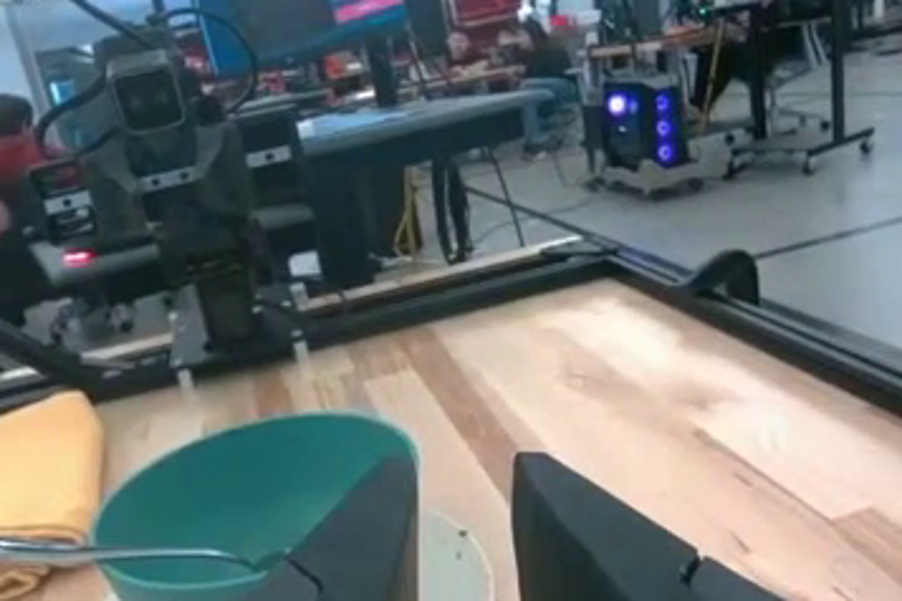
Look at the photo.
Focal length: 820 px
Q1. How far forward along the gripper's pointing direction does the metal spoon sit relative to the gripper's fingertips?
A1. I'd say 189 millimetres.

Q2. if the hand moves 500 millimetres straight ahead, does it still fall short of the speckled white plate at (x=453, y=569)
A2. no

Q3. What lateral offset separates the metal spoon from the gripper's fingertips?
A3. Around 135 millimetres to the left.

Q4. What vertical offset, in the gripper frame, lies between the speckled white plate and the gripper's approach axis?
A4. Jog 190 millimetres down.

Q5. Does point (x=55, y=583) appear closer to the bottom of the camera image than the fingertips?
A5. Yes.

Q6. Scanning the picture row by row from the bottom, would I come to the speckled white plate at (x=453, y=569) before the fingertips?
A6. Yes.

